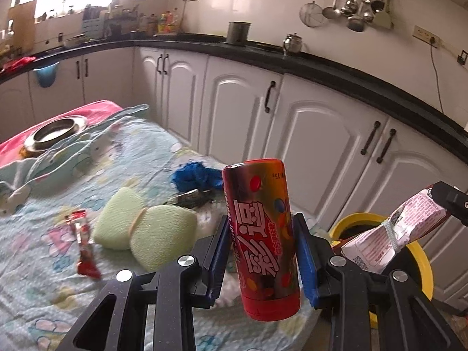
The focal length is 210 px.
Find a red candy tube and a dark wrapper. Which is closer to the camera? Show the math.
Red candy tube: pixel (262, 242), depth ~ 9.8 cm
Dark wrapper: pixel (192, 198), depth ~ 24.7 cm
Comparison: 9.8 < 24.7
Answer: red candy tube
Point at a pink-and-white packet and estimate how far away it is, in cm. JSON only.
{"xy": [397, 228], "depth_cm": 14.7}
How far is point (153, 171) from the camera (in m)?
0.324
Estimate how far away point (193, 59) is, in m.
0.901
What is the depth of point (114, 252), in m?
0.194
